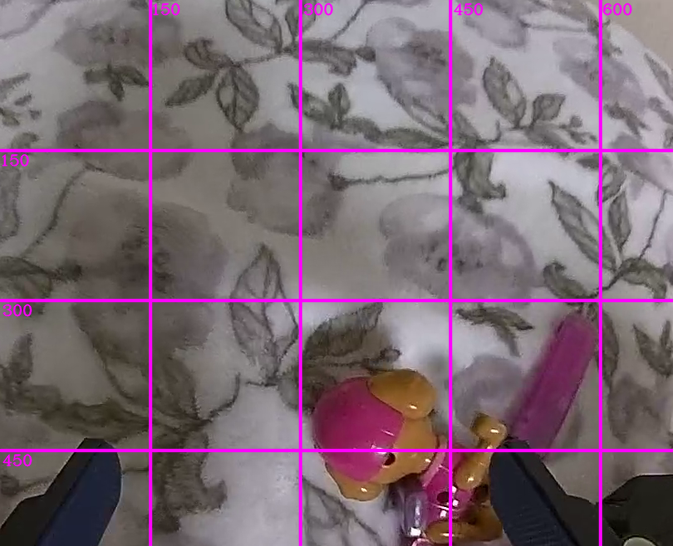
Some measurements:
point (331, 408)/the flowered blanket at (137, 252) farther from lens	The flowered blanket at (137, 252).
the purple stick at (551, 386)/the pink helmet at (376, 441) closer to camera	The pink helmet.
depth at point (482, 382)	197 mm.
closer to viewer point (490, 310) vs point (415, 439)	Point (415, 439).
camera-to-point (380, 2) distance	278 mm.
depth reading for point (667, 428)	206 mm.
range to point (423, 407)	156 mm.
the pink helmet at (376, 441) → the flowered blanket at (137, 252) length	112 mm.
